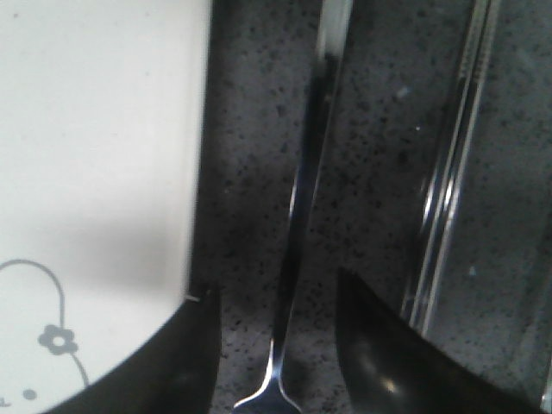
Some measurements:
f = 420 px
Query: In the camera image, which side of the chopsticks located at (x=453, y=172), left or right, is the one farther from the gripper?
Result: right
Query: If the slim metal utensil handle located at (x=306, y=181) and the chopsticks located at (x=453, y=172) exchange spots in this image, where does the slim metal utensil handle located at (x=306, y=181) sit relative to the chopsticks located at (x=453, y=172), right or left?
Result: right
